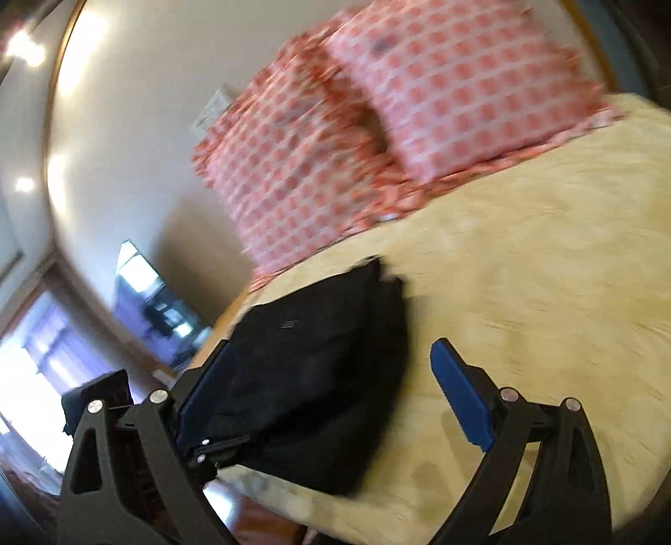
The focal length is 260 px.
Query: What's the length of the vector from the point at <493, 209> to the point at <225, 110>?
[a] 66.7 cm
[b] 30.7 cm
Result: a
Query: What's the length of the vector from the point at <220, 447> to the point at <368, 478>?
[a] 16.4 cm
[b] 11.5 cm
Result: b
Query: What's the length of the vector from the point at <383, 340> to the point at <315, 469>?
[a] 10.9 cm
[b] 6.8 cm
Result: a
